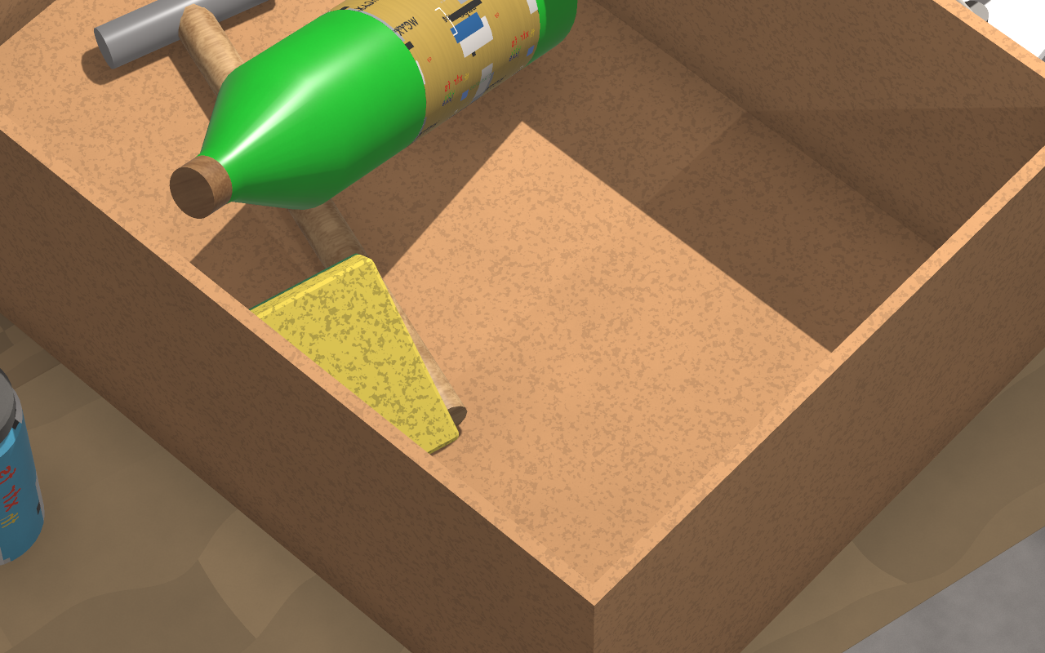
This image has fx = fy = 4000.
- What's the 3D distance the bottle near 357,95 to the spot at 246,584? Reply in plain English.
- Measured in 3D, the distance from the bottle near 357,95 to the spot at 246,584 is 0.9 ft.
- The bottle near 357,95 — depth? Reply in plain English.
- The depth at the bottle near 357,95 is 7.1 ft.
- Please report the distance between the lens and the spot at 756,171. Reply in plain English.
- The range from the camera to the spot at 756,171 is 7.7 ft.
